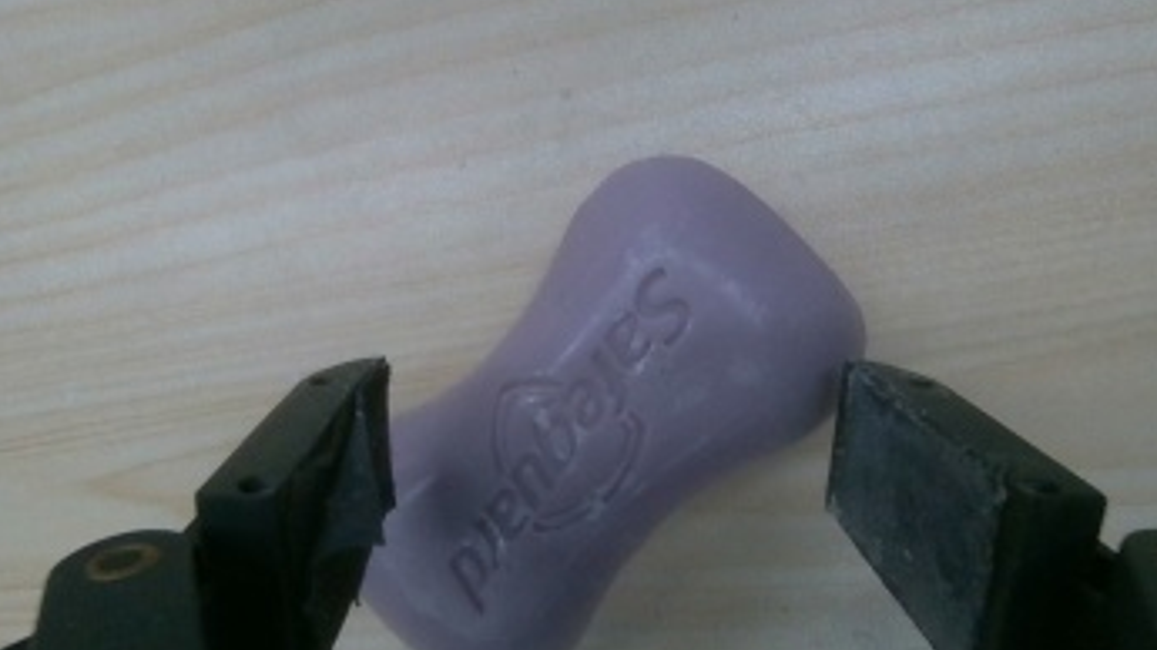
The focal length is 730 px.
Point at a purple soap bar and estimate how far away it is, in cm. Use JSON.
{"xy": [662, 366], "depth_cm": 11.0}
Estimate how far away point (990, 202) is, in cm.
12.3
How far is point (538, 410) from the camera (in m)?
0.114
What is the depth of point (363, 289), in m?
0.146
